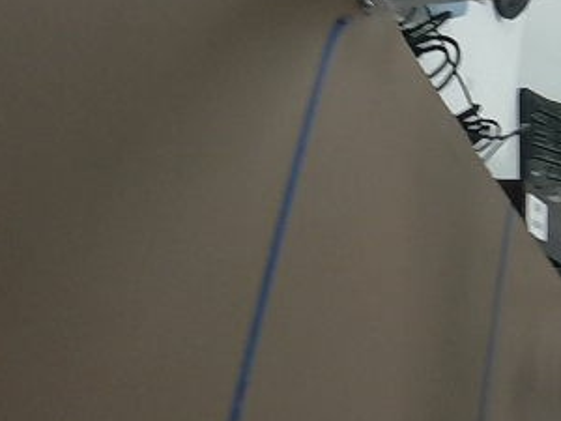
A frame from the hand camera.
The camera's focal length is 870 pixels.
How far apart, point to point, are the spot at column 214, row 189 and the spot at column 101, row 70 in cm?
=> 10.4 centimetres
How far apart, point to point, are the spot at column 307, row 412 and the spot at column 481, row 388 in cm?
=> 32.6 centimetres
How far apart, point to point, are the spot at column 447, row 285 and the spot at column 361, row 305 in cm?
=> 16.5 centimetres
